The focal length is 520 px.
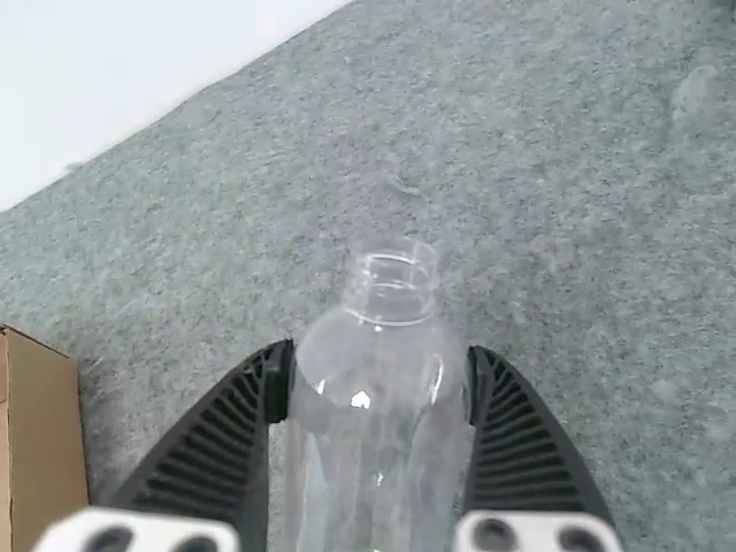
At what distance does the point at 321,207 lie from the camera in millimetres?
326

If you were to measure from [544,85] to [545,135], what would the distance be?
4.2cm

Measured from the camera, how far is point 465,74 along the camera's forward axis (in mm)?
350

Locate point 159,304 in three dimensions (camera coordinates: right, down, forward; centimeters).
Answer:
(-13.7, 1.7, 32.4)

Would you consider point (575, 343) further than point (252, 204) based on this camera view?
No

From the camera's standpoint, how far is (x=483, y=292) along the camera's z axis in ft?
0.86

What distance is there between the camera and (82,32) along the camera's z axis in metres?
0.38

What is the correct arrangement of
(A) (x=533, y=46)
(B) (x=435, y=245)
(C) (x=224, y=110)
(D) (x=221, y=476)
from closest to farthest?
(D) (x=221, y=476)
(B) (x=435, y=245)
(A) (x=533, y=46)
(C) (x=224, y=110)

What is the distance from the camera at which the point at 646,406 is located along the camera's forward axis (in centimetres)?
21.5

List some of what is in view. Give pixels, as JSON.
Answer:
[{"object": "topless bottle", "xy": [370, 381]}]

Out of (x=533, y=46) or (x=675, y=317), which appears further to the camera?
(x=533, y=46)

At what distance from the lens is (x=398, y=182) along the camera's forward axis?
12.51 inches

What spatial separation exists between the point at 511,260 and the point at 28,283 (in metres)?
0.34

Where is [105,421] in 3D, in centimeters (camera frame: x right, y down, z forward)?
(-15.2, 8.1, 29.1)

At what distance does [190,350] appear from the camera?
0.980ft

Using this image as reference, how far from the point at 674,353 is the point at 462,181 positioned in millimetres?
143

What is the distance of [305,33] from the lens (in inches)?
16.99

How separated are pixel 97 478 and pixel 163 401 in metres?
0.05
